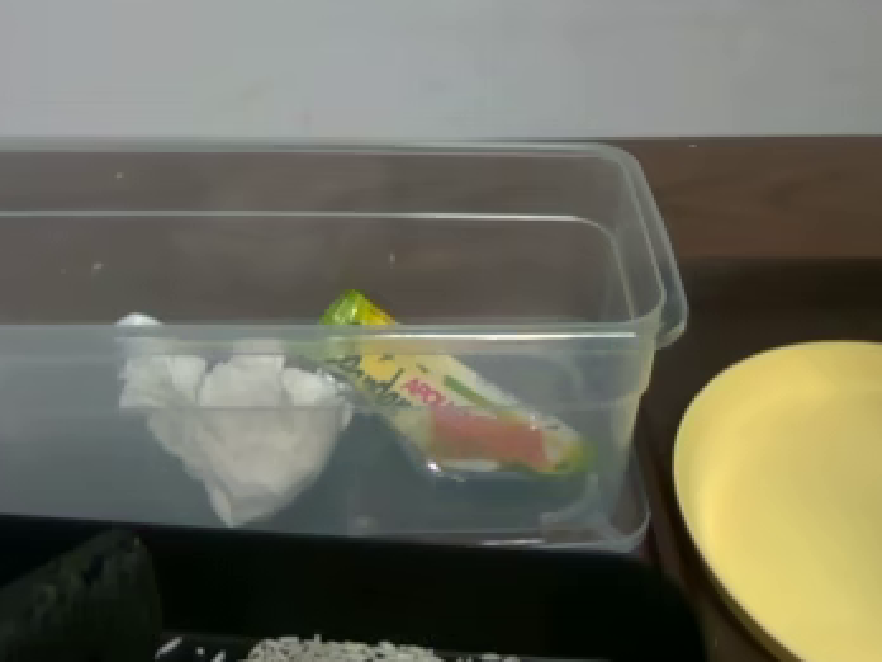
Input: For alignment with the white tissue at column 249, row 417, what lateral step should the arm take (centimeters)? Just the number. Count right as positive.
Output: -8.5
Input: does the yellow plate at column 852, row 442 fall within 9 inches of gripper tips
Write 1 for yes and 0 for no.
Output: 0
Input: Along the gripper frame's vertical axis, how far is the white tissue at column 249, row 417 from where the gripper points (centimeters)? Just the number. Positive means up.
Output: -7.9
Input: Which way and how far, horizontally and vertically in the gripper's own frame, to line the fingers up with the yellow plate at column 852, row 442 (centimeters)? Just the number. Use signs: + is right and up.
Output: [13.9, -14.0]
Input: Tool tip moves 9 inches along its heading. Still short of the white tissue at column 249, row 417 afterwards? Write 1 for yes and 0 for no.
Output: 0
